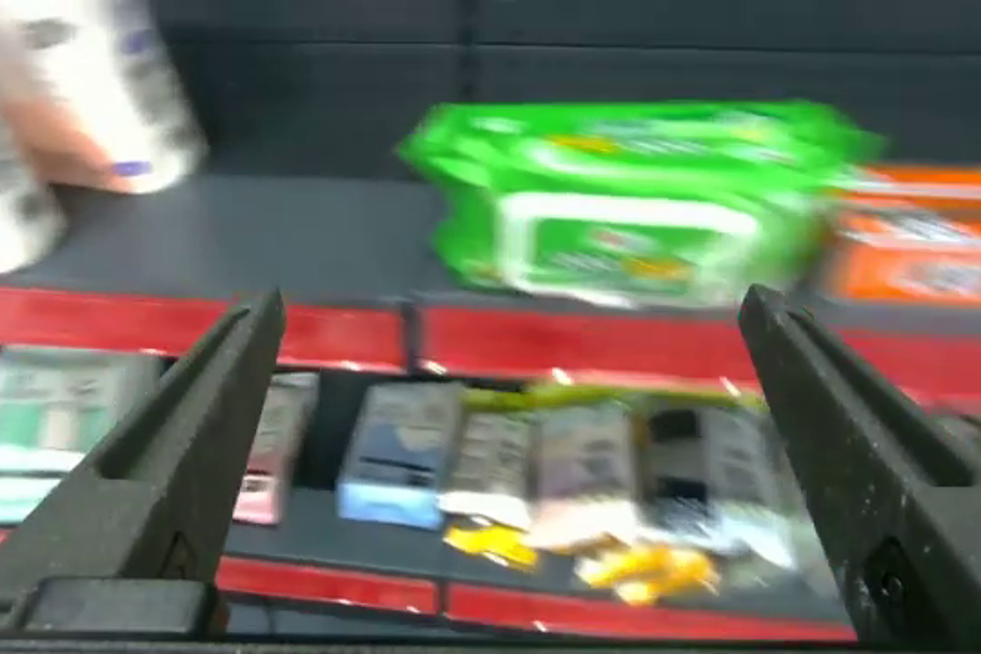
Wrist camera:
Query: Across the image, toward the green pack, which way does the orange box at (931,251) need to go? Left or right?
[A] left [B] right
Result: A
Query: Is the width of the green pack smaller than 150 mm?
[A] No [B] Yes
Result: B
